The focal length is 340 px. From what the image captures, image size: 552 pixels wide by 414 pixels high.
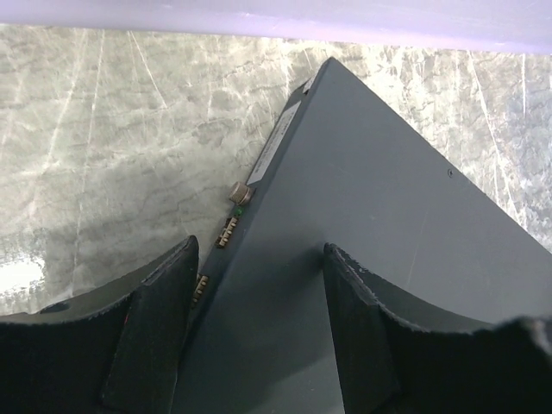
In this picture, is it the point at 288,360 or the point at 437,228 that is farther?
the point at 437,228

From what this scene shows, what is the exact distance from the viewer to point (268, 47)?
0.657ft

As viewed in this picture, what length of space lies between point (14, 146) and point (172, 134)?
0.066 meters

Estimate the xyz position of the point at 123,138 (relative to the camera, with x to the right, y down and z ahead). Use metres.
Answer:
(-0.072, -0.034, 0.160)

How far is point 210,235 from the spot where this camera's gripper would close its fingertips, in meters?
0.038

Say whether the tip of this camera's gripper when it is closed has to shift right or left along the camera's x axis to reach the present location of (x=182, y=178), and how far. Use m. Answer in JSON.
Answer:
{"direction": "left", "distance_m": 0.041}

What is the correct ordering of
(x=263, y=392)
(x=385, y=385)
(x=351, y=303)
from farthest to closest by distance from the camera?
(x=263, y=392) > (x=351, y=303) > (x=385, y=385)

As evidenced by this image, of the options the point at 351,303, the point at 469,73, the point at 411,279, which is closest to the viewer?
the point at 351,303

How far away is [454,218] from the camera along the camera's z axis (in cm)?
20.8

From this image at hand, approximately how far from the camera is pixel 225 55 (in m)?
0.187

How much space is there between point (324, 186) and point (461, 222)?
105mm

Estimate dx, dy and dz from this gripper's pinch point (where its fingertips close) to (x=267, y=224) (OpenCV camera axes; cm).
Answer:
(0.3, -1.1, 0.2)

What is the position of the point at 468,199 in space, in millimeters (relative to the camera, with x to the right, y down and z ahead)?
(125, -6, 215)

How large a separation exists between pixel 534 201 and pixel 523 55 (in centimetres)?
14.7

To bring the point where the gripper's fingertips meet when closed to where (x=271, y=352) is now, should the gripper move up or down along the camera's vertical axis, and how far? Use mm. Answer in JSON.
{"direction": "down", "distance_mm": 44}

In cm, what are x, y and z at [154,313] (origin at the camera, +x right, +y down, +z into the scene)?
(-3.4, 3.0, 9.6)

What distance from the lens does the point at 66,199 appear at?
0.147 m

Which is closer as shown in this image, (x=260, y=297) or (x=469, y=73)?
(x=260, y=297)

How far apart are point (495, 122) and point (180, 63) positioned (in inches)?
11.01

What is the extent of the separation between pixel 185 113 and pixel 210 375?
0.408 feet

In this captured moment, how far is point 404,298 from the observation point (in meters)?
0.086

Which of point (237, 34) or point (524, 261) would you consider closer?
point (237, 34)

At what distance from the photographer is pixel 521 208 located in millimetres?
311

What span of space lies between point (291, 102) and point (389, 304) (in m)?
0.135

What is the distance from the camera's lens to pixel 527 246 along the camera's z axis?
242 mm

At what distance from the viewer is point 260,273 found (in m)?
0.147

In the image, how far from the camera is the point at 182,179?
6.72 inches
